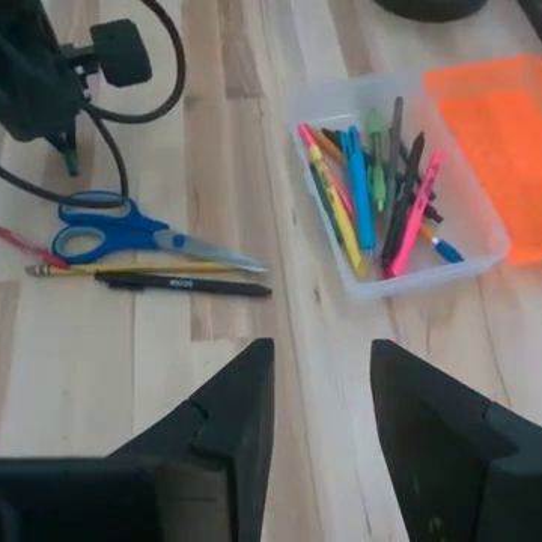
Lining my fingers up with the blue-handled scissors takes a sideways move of 14.3 centimetres left.
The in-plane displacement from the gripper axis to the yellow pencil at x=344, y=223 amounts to 4.4 centimetres right and 4.7 centimetres down.
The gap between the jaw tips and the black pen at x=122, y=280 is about 31.7 centimetres.
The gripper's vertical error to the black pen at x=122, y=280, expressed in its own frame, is 8.7 centimetres down.
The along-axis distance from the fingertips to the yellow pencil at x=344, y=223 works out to 30.1 centimetres.
